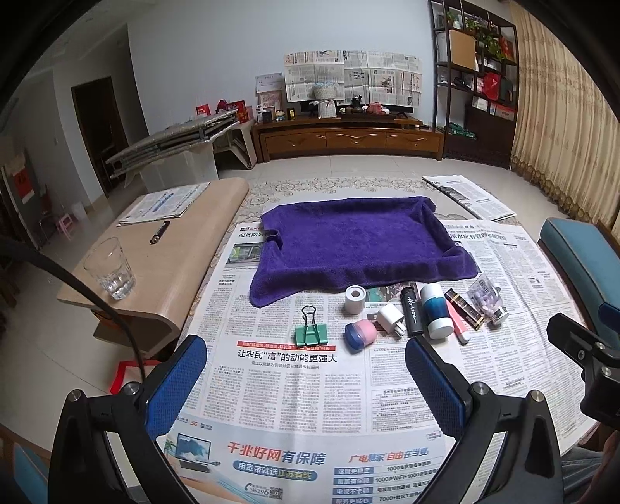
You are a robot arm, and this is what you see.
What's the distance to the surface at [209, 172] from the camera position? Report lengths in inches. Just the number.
60.6
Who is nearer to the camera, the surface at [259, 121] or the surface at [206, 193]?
surface at [206, 193]
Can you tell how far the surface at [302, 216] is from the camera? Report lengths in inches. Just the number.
19.8
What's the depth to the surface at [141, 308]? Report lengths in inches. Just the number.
12.4
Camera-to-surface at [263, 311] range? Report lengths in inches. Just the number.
13.8
